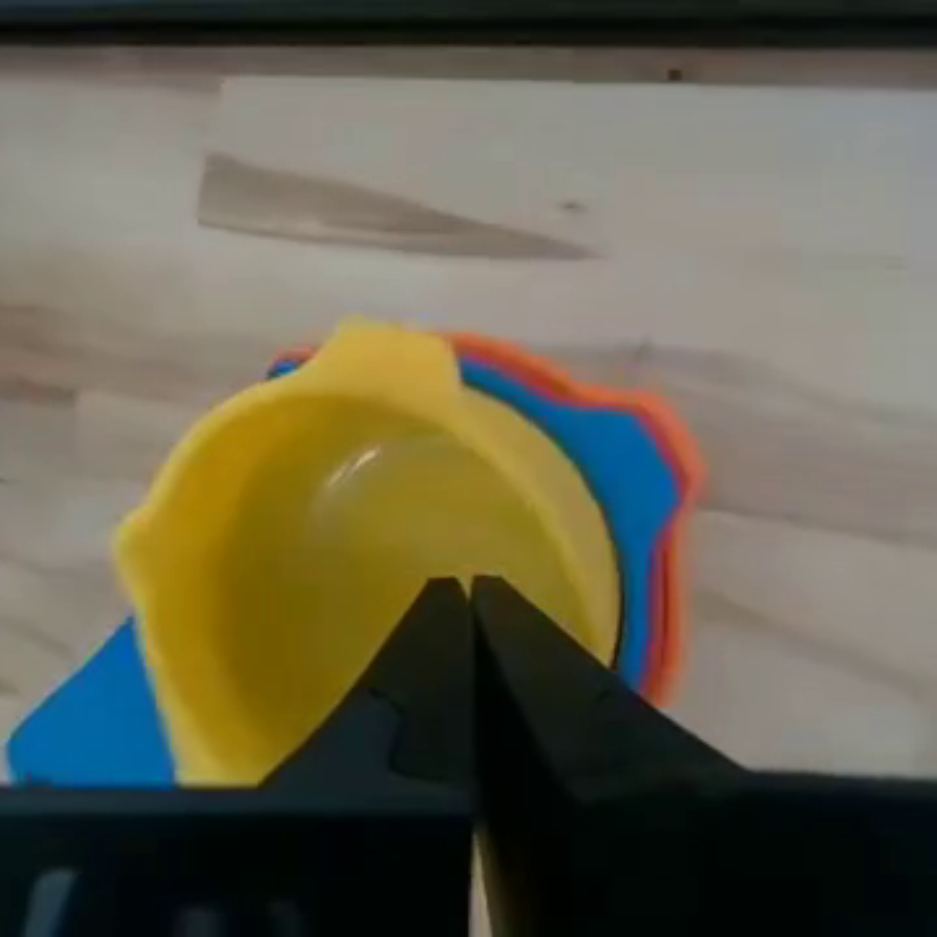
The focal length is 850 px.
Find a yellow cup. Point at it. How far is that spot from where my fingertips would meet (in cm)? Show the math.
Where the fingertips would meet: at (457, 620), depth: about 10.9 cm
Yellow cup: at (360, 482), depth: about 15.6 cm
Forward = object depth - fingertip depth = 15.6 - 10.9 = 4.7 cm
Right of the fingertips: about -1.3 cm
Down from the fingertips: about -1.7 cm
Distance = sqrt(forward^2 + right^2 + down^2) = sqrt(4.7^2 + (-1.3)^2 + (-1.7)^2) = 5.2 cm
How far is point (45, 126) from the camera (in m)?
0.247
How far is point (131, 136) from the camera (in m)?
0.235
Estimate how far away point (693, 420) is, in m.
0.177
